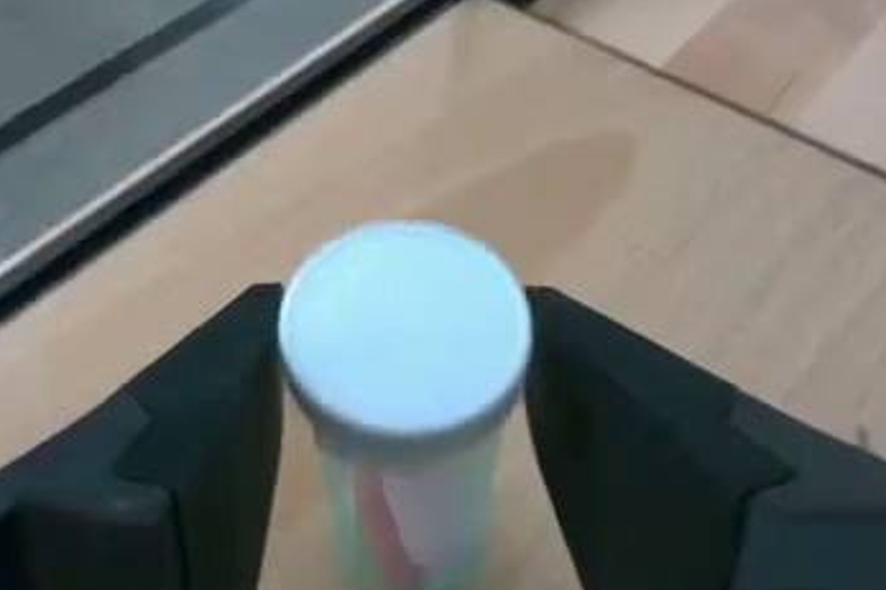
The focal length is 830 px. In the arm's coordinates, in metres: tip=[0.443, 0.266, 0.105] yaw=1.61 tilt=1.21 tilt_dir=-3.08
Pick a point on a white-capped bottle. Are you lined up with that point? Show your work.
White-capped bottle: pixel (404, 351)
Where the gripper would land, going straight down: (405, 320)
Gap right in the image ≈ -0.001 m
Gap up in the image ≈ -0.014 m
Image right, in the arm's axes = (cos(yaw), sin(yaw)) = (cos(1.61), sin(1.61)) = (-0.039, 0.999)
Image up, in the arm's axes = (-sin(yaw), cos(yaw)) = (-0.999, -0.039)
Move = gap right * image right + gap up * image up = -0.001 * (-0.039, 0.999) + (-0.014) * (-0.999, -0.039) = (0.014, 0.000) m
New position = tip + move = (0.443, 0.266) + (0.014, 0.000) = (0.457, 0.266) m
Length of the move = sqrt(0.014^2 + 0.000^2) = 0.014 m
Lined up (within 0.02 m)? 0.014 < 0.02, so yes
